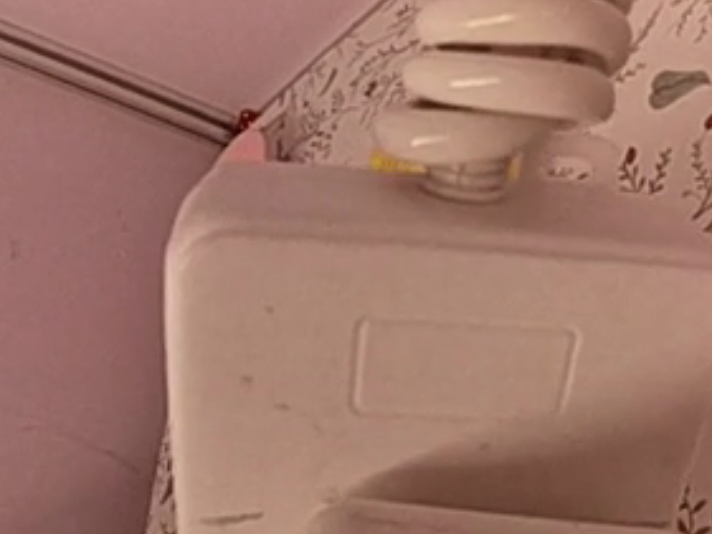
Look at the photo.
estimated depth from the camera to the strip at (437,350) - 10cm
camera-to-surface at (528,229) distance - 10cm
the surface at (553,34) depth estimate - 9cm
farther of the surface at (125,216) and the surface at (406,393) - the surface at (125,216)
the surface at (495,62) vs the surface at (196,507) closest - the surface at (495,62)
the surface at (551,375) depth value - 10cm
